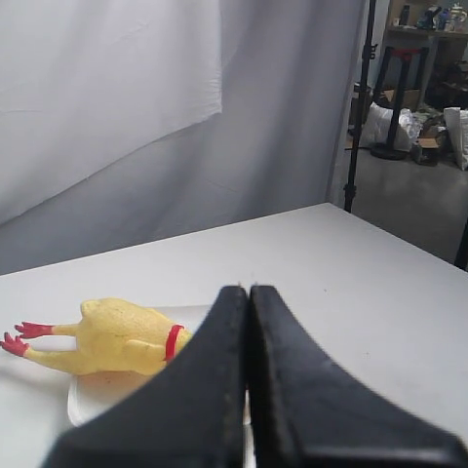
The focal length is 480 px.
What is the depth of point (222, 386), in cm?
7.1
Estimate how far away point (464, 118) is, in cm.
492.5
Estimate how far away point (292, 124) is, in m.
1.332
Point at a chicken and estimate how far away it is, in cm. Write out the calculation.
Location: (121, 335)
Opposite edges: (95, 300), (95, 371)
Size in the image = 371 - 300 = 71 px
Real size: about 8.1 cm
Distance = focal length * real size / size in the image = 480 * 8.1 / 71 = 54.8 cm
